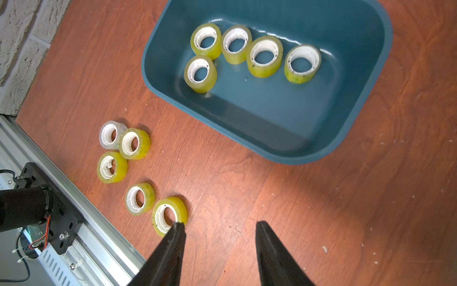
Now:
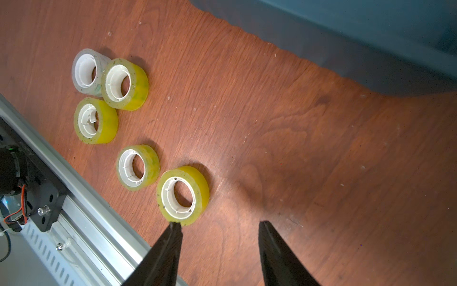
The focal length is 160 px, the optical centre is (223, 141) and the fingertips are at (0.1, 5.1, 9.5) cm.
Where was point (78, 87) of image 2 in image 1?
[102, 144]
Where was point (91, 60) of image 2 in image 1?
[113, 127]
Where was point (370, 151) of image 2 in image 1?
[275, 184]
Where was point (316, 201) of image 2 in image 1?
[250, 216]
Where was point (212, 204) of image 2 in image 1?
[189, 222]
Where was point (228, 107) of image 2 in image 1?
[198, 158]
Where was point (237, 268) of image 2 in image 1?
[205, 268]
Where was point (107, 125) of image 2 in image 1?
[121, 170]
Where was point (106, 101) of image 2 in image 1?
[121, 154]
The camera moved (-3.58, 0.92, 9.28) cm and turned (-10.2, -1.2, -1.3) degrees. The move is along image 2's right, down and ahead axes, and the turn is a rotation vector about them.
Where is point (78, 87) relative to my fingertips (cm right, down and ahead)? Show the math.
Same point in image 1: (102, 144)
Lens distortion: small
With the camera's turn undone = (102, 144) rotated by (10.2, 1.2, 1.3) degrees = (106, 113)
Disparity in x = 106 - 78 = 28 px
Pixels from centre = 106 - 223 = -117 px
Depth = (focal length * move right - pixels from centre * move ahead) / disparity = (160 * (-3.58) - (-117) * 9.28) / 28 = (-572.8 - (-1085.76)) / 28 = 512.96 / 28 = 18.3 cm
Right of the camera: about -16.6 cm
Down from the camera: about -5.8 cm
From the fingertips = (right, down, depth) - fingertips = (-16.6, -5.8, 18.3) - (0.1, 5.1, 9.5) = (-16.7, -10.9, 8.8) cm
Between the fingers? no
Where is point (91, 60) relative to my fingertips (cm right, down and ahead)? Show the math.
Same point in image 1: (113, 127)
Lens distortion: small, but non-square pixels can throw off triangulation
Estimated depth: about 18.2 cm
Right of the camera: about -15.0 cm
Down from the camera: about -8.6 cm
From the fingertips = (right, down, depth) - fingertips = (-15.0, -8.6, 18.2) - (0.1, 5.1, 9.5) = (-15.1, -13.7, 8.7) cm
Between the fingers? no
